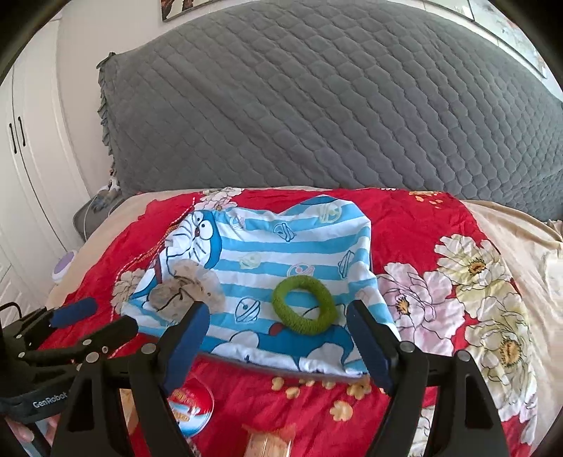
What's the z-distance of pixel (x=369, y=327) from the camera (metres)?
0.088
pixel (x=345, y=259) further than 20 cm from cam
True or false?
true
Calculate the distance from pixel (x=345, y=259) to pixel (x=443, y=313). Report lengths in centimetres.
15.6
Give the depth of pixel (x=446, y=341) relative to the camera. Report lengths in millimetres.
172
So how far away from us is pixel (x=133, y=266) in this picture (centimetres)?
33.5
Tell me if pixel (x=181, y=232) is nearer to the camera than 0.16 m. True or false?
false
